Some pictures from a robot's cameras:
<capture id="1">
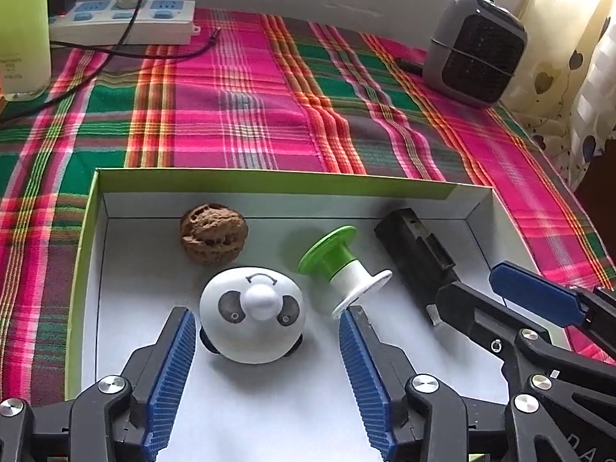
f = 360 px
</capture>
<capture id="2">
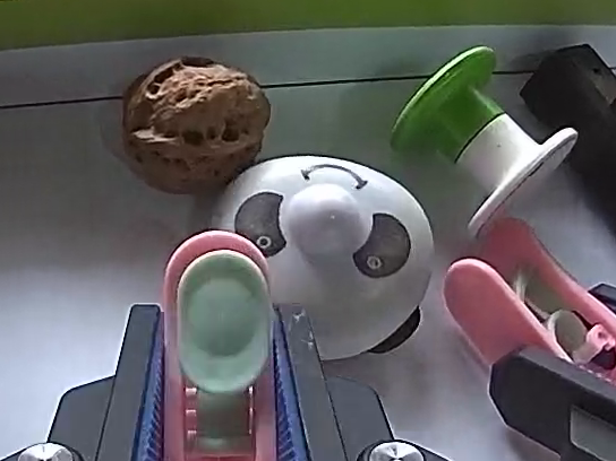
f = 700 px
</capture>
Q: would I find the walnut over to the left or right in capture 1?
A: left
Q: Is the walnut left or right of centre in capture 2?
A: left
